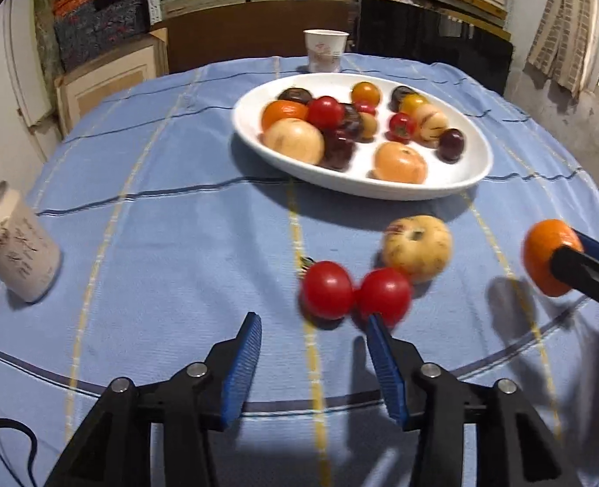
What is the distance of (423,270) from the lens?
132mm

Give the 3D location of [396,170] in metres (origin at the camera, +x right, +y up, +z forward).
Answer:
(0.066, 0.050, 0.171)

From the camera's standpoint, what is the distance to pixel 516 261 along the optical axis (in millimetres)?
164

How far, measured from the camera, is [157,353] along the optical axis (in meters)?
0.128

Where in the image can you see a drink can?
[13, 250]

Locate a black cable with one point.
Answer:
(14, 424)

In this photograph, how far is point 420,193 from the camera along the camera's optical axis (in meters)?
0.158

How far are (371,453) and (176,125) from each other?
14.53 inches

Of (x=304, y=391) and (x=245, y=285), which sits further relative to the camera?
(x=245, y=285)

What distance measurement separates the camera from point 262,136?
217mm

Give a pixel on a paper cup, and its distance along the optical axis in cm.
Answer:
[325,49], 35.8 cm

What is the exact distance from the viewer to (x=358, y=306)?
13.0 cm

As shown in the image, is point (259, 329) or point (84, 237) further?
point (84, 237)

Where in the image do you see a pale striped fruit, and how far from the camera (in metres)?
[417, 247], 0.131 metres

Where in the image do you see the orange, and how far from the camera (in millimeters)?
(539, 249), 101 millimeters

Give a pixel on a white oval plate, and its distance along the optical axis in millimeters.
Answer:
(361, 189), 164 millimeters

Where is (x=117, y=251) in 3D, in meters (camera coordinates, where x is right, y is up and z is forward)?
(-0.141, -0.005, 0.172)

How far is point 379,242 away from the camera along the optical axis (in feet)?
0.573

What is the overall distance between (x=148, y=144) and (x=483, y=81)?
66.59 inches

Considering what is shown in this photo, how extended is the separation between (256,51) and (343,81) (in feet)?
3.172

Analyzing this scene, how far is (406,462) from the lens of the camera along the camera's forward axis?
9.1cm

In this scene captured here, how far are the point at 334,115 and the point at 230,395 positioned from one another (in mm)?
201
